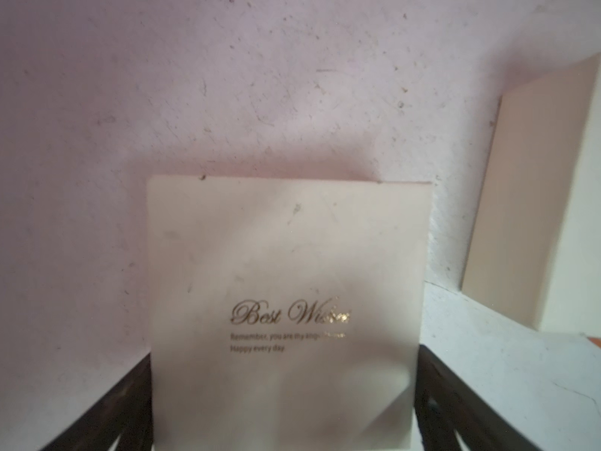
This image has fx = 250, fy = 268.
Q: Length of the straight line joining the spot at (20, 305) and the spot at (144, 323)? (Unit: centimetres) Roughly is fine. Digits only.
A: 5
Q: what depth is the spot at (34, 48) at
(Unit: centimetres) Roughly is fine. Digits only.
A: 9
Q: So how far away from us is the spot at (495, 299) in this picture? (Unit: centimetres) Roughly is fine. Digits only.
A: 11
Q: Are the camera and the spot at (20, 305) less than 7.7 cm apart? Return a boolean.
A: False
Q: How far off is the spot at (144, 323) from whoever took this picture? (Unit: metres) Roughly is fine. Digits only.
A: 0.11
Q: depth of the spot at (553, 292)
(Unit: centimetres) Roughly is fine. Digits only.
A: 10
